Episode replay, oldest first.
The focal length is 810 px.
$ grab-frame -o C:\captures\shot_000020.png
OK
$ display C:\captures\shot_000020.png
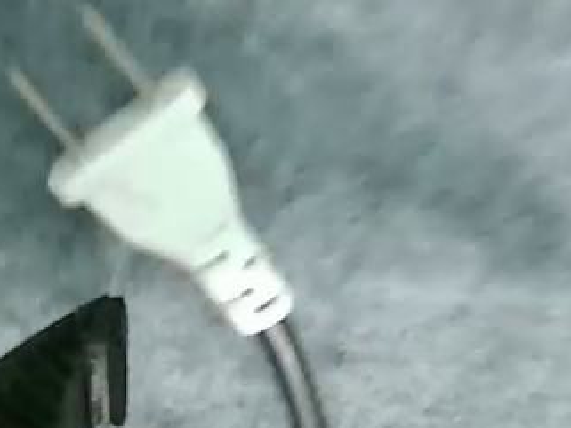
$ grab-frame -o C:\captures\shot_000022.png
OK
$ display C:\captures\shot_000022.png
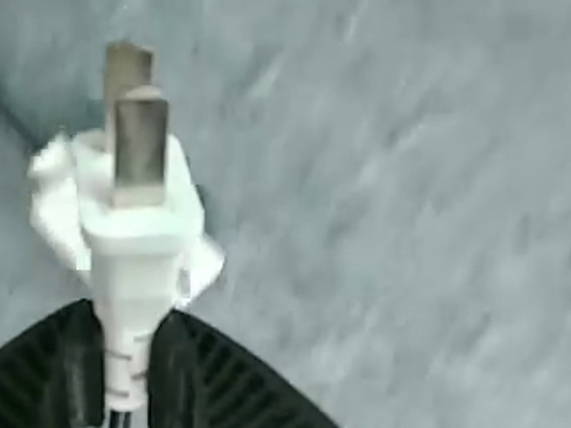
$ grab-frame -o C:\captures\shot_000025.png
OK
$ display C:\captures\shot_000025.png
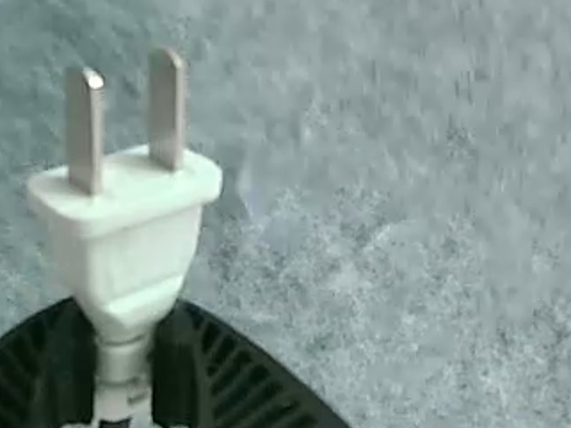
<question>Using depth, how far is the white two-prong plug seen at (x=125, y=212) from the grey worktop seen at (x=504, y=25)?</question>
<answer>Roughly 21.5 centimeters</answer>
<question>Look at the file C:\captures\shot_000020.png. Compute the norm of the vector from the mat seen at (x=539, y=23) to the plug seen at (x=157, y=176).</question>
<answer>Roughly 5.9 centimeters</answer>
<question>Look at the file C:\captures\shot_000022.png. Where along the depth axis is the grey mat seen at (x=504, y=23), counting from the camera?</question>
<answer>Roughly 24.5 centimeters</answer>
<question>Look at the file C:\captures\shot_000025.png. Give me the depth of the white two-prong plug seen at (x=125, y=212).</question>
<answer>Roughly 11.8 centimeters</answer>
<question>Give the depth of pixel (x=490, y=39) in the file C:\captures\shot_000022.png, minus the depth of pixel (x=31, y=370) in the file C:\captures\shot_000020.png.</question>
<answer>14.2 centimeters</answer>
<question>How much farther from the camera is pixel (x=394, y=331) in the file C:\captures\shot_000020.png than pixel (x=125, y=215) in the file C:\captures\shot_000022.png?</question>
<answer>3.1 centimeters</answer>
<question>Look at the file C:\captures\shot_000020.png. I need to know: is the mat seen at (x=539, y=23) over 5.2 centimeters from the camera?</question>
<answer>Yes</answer>
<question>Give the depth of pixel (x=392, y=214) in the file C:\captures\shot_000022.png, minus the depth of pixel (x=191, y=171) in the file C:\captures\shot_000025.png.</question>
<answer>12.8 centimeters</answer>
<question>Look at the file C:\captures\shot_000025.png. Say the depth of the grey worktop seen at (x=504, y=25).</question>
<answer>Roughly 29.5 centimeters</answer>
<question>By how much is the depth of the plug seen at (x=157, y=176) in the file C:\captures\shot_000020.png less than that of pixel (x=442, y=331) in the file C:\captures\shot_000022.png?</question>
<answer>15.8 centimeters</answer>
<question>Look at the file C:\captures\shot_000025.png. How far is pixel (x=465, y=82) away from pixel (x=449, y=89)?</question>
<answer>Roughly 0.7 centimeters</answer>
